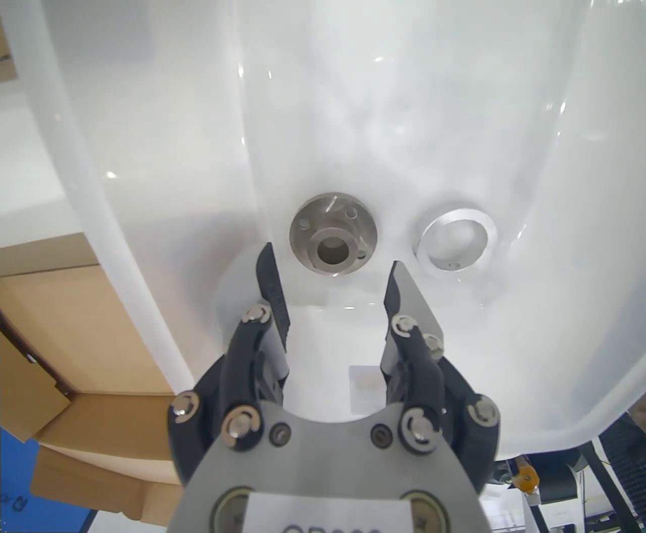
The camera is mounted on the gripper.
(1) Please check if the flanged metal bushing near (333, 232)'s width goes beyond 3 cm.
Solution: yes
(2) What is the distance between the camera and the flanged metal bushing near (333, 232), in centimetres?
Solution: 14.5 cm
